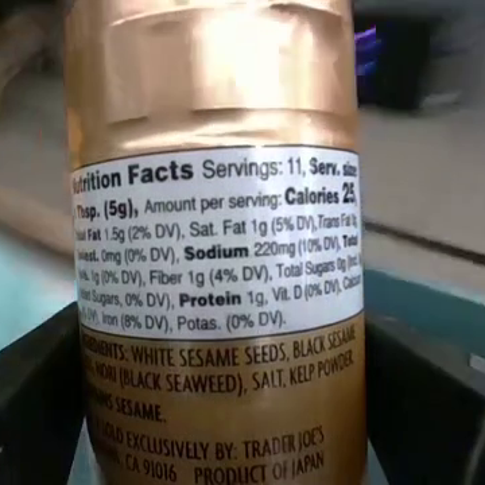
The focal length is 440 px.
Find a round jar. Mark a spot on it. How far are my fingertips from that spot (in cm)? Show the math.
Where the fingertips would meet: pixel (221, 317), depth: about 10.9 cm
Round jar: pixel (212, 243), depth: about 7.0 cm
Ahead = object depth - fingertip depth = 7.0 - 10.9 = -3.9 cm
Right of the fingertips: about -0.5 cm
Down from the fingertips: about -1.8 cm
Total distance = sqrt(ahead^2 + right^2 + down^2) = sqrt((-3.9)^2 + (-0.5)^2 + (-1.8)^2) = 4.3 cm
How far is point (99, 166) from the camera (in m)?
0.077
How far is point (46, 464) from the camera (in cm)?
7.3
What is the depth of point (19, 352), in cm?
7.5
